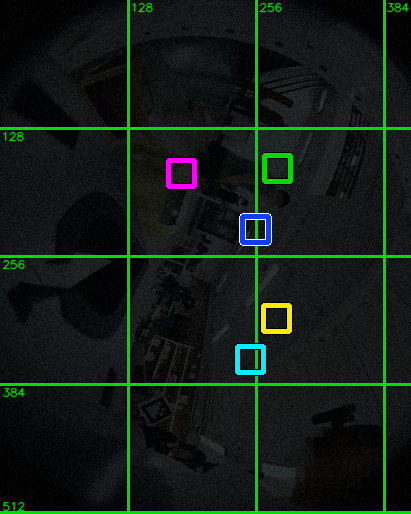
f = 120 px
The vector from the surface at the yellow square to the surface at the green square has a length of 4.14 meters.
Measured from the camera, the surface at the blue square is 4.60 meters away.
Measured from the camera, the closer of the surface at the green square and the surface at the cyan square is the surface at the cyan square.
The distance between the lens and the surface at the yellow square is 2.20 meters.
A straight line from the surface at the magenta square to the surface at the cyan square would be 3.50 meters long.
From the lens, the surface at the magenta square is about 0.68 meters away.
